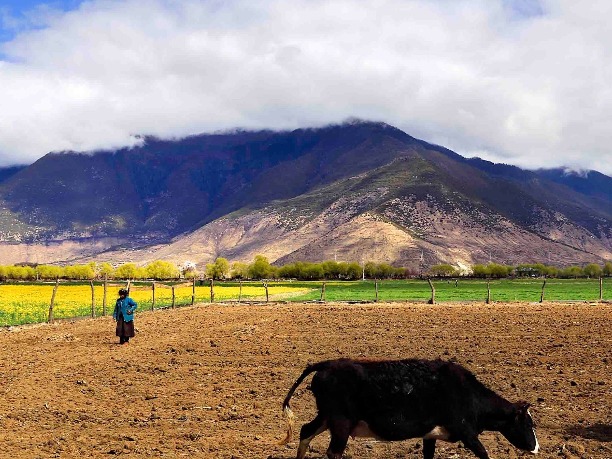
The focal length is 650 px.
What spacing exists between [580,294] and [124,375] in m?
58.4

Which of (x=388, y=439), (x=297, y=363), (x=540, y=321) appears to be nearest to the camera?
(x=388, y=439)

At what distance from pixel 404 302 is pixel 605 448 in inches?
1483

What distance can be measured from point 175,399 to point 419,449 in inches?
232

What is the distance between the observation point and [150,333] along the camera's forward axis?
88.6 ft

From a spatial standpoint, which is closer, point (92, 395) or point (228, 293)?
point (92, 395)

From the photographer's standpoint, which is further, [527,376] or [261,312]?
[261,312]

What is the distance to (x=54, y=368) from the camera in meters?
18.2

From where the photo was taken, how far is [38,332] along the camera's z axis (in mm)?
27478

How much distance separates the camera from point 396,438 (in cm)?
914

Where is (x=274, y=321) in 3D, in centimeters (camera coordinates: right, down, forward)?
(-150, 448, 3160)

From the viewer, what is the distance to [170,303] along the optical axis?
173 ft

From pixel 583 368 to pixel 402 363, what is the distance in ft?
30.3

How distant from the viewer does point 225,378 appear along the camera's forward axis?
16331 millimetres

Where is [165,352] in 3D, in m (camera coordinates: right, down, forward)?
(-4.47, 3.95, 21.09)

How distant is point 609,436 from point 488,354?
859 centimetres

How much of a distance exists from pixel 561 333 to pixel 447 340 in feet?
15.1

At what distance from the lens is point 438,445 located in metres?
11.1

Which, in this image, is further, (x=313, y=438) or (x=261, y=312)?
(x=261, y=312)

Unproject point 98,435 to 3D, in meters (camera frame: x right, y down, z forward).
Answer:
(-3.55, 3.55, 11.35)

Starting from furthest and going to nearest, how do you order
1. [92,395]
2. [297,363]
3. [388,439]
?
[297,363] > [92,395] > [388,439]

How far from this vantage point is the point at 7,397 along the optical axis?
14.5 meters

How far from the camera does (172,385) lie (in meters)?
15.6
